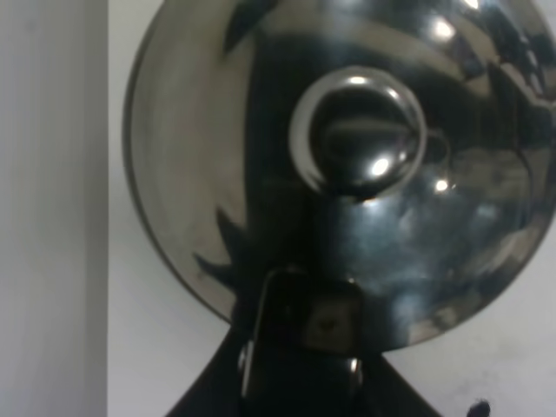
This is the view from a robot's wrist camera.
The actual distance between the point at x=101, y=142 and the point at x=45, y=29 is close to 66 millimetres.
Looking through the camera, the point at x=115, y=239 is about 274 millimetres away.
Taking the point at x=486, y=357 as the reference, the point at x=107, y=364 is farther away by 66 millimetres.
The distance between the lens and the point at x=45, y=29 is 276 millimetres.
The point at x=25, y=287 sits 302 millimetres from the camera.
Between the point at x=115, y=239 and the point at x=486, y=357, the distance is 185 millimetres.
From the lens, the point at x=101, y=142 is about 272 millimetres away.
